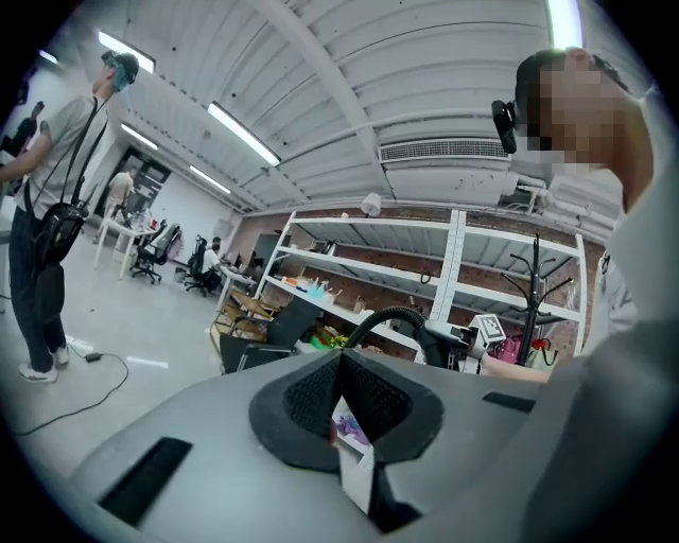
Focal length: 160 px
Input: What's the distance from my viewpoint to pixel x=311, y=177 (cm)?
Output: about 276.3cm
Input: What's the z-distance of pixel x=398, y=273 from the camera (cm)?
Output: about 112.2cm
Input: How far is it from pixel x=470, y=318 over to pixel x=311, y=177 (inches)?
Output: about 126.7in
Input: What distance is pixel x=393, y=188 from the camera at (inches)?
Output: about 73.0in
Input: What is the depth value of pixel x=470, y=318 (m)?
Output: about 1.242m
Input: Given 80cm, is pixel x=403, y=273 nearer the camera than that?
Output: no
